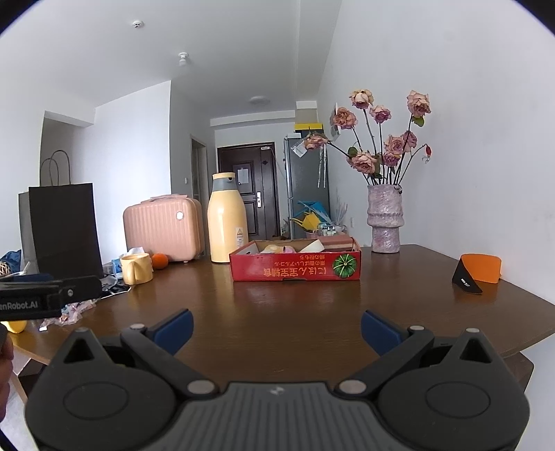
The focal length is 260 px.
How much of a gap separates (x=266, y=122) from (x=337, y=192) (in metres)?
2.775

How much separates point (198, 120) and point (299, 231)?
8.393 ft

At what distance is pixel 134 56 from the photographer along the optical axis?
1826 mm

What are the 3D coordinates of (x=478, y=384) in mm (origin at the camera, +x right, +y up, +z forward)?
(52, -35, 45)

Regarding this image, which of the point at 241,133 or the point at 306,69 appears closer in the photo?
the point at 306,69

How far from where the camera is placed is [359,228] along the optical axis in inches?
76.45

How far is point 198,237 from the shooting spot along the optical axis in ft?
2.963

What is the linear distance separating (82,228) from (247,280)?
0.532 metres

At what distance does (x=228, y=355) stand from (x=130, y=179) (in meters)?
3.299

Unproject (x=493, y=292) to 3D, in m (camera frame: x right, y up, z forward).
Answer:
(0.455, -0.089, 0.402)

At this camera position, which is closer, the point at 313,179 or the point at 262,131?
the point at 313,179

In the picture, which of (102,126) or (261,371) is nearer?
(261,371)

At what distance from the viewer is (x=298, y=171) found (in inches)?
129.18

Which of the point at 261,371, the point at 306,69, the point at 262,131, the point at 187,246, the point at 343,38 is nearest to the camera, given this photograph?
the point at 261,371

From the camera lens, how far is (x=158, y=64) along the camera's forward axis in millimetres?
2138

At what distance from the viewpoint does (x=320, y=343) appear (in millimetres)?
335

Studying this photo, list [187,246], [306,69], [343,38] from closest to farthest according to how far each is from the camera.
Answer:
1. [187,246]
2. [343,38]
3. [306,69]

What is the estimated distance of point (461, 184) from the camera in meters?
0.621

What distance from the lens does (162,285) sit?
0.643 m

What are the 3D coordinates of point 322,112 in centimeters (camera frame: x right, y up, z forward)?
(59.4, 187.2, 311.8)

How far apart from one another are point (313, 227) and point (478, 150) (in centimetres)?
244.9

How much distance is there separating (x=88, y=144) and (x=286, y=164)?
9.667 ft

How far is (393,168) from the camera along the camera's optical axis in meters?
0.750
